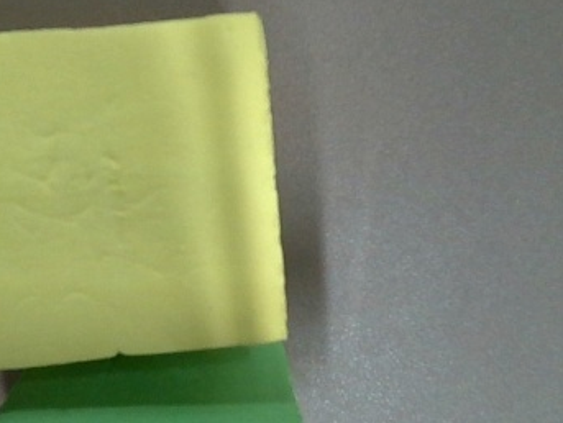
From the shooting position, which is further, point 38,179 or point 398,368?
point 398,368

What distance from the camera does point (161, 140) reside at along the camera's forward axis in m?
0.107

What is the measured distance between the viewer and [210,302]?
0.111 metres

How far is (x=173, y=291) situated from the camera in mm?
110

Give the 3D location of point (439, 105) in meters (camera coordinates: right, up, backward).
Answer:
(0.041, 0.028, -0.172)

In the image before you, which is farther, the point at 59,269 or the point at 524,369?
the point at 524,369

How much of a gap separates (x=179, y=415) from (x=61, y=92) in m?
0.061

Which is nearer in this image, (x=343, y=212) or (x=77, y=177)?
(x=77, y=177)

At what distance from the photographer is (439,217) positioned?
177 millimetres

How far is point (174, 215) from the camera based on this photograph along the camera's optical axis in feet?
0.357

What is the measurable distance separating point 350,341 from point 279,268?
0.074 meters

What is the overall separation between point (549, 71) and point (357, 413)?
0.349 ft

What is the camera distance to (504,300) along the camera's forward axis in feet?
0.600

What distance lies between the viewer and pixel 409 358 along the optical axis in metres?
0.182

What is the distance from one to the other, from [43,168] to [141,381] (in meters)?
0.046

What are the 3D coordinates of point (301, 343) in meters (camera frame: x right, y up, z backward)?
(0.005, -0.037, -0.178)

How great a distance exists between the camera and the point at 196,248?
11.0 cm

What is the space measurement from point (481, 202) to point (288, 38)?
0.068 m

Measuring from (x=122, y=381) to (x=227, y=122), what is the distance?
0.055 metres

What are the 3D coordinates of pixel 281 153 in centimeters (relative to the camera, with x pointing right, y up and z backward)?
(0.0, 1.5, -16.9)

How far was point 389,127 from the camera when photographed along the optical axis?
172mm
